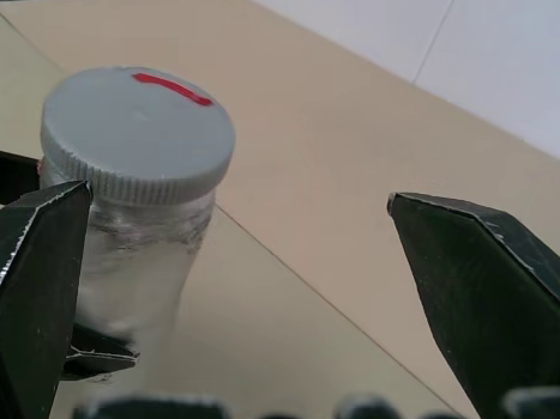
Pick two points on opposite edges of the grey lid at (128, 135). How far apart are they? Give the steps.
True size ≈ 5.0 cm
Edge pixels: (41, 135), (234, 135)
Size in the image = 234 - 41 = 193 px
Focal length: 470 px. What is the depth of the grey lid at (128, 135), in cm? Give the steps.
Depth = focal length × true size / size in the image = 470 × 5.0 / 193 = 12.2 cm
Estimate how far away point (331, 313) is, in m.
0.293
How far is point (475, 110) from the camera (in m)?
0.606
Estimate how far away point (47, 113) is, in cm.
12.3
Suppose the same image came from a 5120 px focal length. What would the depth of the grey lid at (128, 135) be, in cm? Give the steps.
Depth = focal length × true size / size in the image = 5120 × 5.0 / 193 = 132.6 cm
